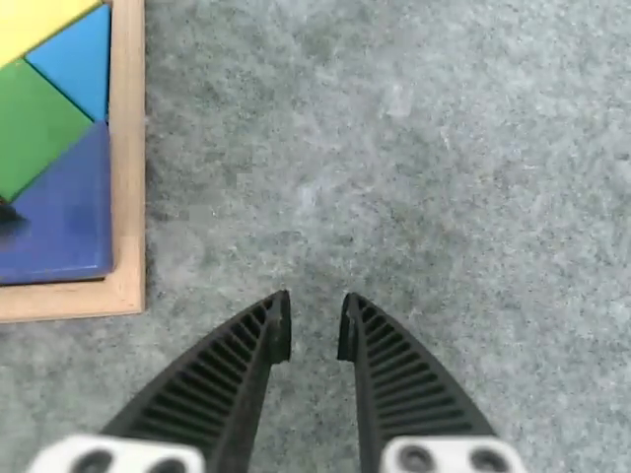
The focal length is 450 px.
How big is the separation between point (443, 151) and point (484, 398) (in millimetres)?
96

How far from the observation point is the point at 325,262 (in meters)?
0.162

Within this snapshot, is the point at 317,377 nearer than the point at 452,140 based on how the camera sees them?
Yes

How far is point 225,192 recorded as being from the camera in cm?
16.2

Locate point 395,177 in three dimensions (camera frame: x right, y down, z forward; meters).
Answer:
(0.034, -0.021, 0.177)

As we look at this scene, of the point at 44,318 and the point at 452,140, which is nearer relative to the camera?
the point at 44,318

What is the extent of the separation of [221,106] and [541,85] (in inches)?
5.64

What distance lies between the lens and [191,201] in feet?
0.520

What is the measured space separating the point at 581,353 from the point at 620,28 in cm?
16.4

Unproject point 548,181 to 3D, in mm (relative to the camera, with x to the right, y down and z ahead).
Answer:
(102, -21, 192)

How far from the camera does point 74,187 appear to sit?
142 mm

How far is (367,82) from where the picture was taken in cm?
18.4

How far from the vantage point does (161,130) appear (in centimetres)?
16.3

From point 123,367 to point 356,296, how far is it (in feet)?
0.250

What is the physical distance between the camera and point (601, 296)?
18.4 cm

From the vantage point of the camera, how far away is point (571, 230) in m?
0.188

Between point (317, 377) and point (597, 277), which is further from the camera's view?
point (597, 277)
